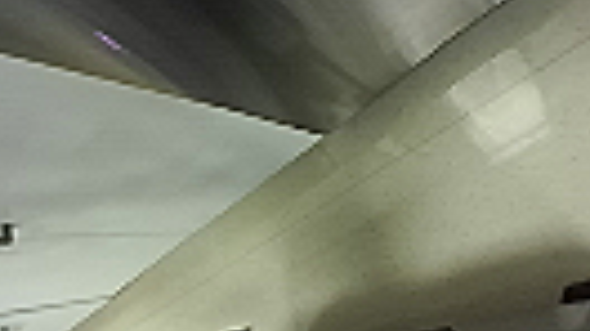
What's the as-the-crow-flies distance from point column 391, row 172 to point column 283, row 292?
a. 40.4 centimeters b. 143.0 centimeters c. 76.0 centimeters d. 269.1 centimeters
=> a.
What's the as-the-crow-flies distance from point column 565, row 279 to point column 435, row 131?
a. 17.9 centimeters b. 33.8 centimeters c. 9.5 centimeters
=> b.
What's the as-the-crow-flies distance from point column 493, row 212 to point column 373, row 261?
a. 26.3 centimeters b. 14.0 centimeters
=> a.
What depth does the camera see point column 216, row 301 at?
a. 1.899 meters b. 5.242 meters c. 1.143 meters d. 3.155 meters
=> c.
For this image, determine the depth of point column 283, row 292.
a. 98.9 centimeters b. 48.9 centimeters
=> a.
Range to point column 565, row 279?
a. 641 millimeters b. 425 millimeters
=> a.
